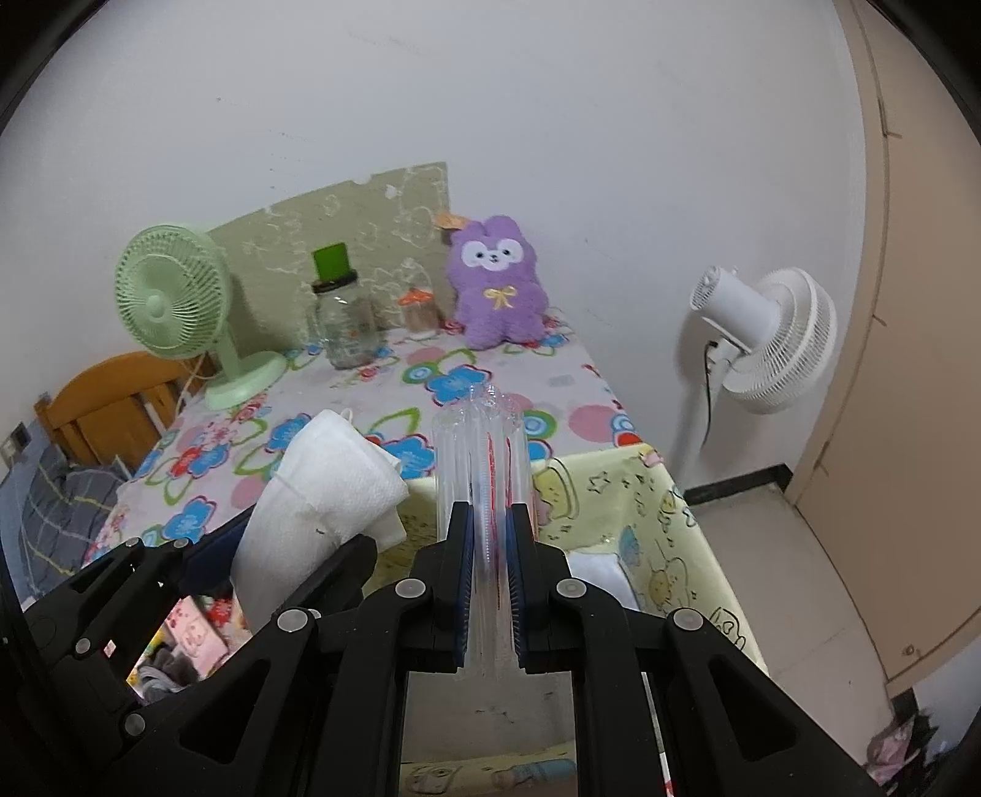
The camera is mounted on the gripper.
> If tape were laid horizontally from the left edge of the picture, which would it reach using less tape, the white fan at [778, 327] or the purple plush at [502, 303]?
The purple plush
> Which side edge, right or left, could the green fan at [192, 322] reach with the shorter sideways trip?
Left
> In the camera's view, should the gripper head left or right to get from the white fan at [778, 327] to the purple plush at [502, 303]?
Left
